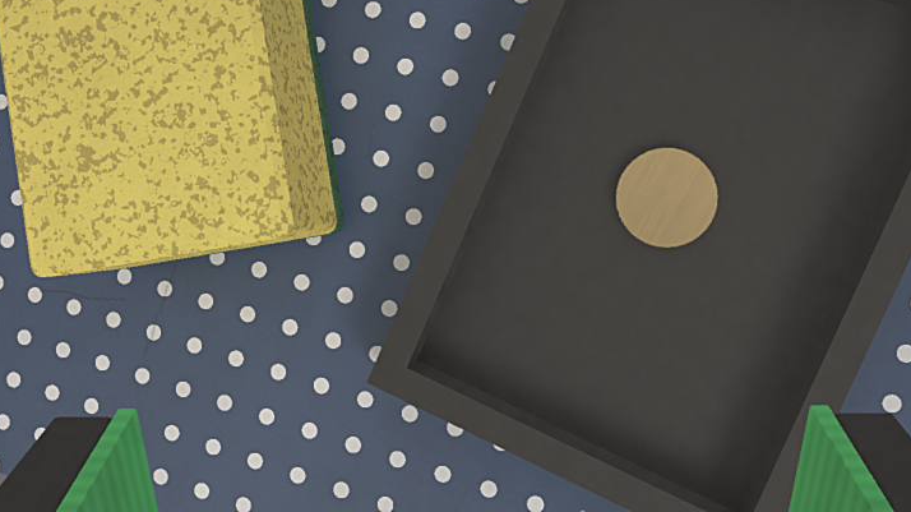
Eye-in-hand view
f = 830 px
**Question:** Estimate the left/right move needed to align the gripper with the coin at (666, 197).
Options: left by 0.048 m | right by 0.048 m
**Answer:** right by 0.048 m

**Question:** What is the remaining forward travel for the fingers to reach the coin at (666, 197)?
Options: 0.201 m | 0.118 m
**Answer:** 0.118 m

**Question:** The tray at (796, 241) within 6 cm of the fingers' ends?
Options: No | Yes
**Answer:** No

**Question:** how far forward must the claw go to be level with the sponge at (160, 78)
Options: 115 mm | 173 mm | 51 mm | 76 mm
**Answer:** 115 mm

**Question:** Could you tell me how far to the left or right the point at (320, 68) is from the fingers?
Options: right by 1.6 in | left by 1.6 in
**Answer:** left by 1.6 in

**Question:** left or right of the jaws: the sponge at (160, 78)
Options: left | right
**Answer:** left

